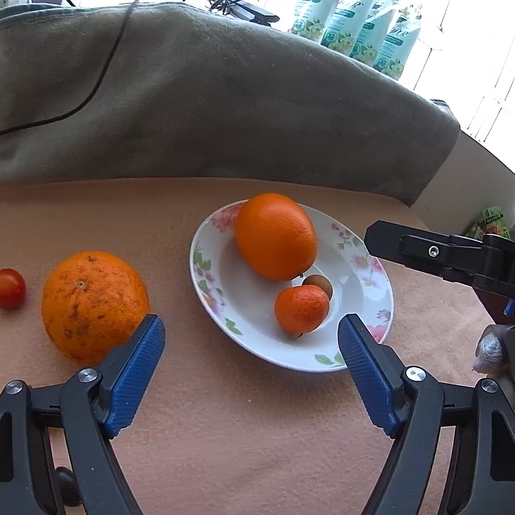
Q: If this image were shown on a transparent display and viewed from its front, is the small orange seen at (x=301, y=307) to the left or right of the big orange seen at (x=96, y=303)?
Options: left | right
A: right
Q: To give the big orange seen at (x=96, y=303) more sideways clearance from the small orange seen at (x=301, y=307), which way should the big orange seen at (x=96, y=303) be slid in the image, left or right?
Options: right | left
A: left
